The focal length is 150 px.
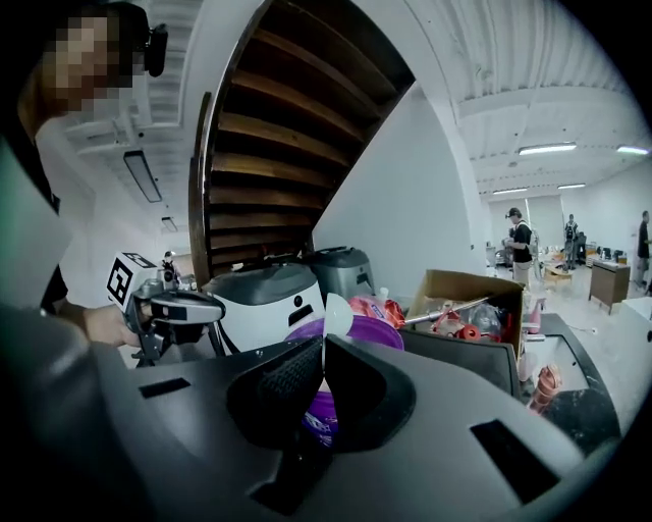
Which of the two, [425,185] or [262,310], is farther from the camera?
[425,185]

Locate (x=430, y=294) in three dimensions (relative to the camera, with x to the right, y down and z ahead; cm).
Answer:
(63.9, 20.4, 80.2)

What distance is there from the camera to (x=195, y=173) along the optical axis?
3.925ft

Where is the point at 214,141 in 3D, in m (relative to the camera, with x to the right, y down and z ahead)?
(-0.654, -0.712, 0.664)

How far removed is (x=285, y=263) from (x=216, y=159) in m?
0.900

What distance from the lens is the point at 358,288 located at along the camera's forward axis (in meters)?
1.174

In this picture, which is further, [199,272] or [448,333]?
[199,272]

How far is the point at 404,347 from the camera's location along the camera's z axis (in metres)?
0.364

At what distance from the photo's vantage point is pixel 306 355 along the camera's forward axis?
0.284ft

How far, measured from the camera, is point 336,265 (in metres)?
1.117

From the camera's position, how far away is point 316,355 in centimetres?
9.6

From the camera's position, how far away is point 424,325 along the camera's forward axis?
22.00 inches

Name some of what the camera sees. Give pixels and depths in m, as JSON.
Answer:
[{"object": "spoon", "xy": [335, 312], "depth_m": 0.133}, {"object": "bowl", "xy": [374, 329], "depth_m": 0.238}]

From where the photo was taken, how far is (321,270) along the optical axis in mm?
1164

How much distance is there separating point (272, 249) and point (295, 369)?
1955 millimetres

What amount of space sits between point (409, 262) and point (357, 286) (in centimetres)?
52.6

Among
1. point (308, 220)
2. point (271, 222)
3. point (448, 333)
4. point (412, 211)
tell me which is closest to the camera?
point (448, 333)

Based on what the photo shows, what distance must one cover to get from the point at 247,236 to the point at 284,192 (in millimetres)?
647
